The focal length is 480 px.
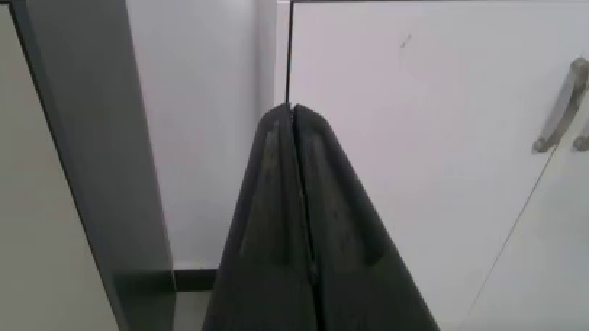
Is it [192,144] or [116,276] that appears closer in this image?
[116,276]

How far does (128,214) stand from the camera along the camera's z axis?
1.997 feet

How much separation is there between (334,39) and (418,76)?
0.251ft

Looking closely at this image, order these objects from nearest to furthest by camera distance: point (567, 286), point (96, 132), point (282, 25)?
point (282, 25)
point (96, 132)
point (567, 286)

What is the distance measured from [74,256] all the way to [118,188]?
0.322 feet

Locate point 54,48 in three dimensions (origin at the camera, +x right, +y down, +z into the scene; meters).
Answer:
(-0.189, -0.092, 0.356)

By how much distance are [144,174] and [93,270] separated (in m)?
0.21

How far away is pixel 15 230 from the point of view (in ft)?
1.49

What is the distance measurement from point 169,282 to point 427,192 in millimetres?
619

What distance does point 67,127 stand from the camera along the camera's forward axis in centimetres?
38.7

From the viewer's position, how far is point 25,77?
341mm

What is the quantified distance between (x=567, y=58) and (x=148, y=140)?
0.57 m

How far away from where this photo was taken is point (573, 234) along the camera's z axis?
54.1 cm

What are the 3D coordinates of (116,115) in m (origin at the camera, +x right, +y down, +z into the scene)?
(-0.211, -0.059, 0.547)

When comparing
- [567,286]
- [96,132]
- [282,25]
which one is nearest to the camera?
[282,25]

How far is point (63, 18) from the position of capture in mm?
372

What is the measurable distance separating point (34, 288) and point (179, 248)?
0.43 m

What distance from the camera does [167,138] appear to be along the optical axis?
2.439 ft

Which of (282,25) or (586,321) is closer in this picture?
(282,25)

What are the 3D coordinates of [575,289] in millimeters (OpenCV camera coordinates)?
(344, 152, 623)

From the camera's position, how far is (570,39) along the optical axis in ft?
1.19

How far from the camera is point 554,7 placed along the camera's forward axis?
0.34 meters

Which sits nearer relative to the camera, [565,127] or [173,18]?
[565,127]
